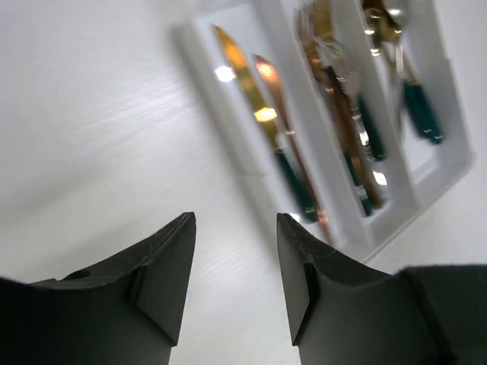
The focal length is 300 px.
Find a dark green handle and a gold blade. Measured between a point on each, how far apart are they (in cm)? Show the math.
Dark green handle: at (297, 185), depth ≈ 28.5 cm
Gold blade: at (266, 115), depth ≈ 26.8 cm
Gap in the image plane ≈ 7.0 cm
Depth gap = 28.5 - 26.8 = 1.7 cm
Distance = sqrt(gap in the image plane^2 + depth gap^2) = sqrt(7.0^2 + 1.7^2) = 7.2 cm
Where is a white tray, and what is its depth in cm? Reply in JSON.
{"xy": [421, 170], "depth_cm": 37.3}
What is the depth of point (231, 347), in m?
0.280
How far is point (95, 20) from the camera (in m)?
0.209
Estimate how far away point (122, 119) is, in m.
0.222
